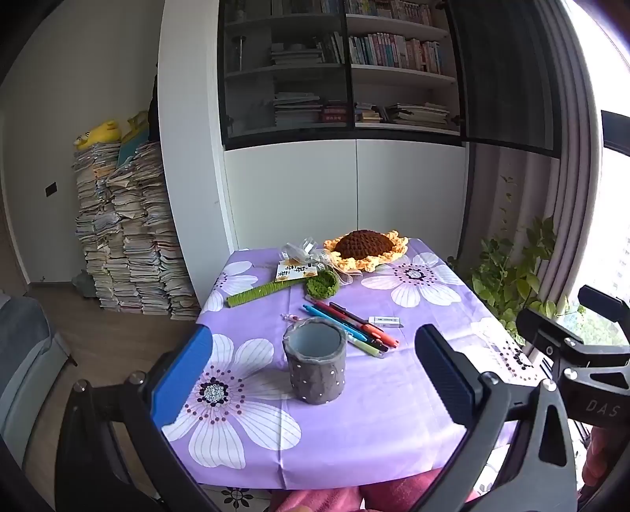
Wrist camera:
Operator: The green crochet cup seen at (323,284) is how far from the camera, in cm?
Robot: ~50.4 centimetres
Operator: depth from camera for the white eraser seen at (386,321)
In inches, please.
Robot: ~16.0 inches
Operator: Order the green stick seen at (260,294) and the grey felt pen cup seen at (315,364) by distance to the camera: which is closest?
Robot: the grey felt pen cup
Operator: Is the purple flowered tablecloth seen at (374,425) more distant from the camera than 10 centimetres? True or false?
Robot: true
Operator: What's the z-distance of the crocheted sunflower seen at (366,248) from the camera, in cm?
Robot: ~52.9 centimetres
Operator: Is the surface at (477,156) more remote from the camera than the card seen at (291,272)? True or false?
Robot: true
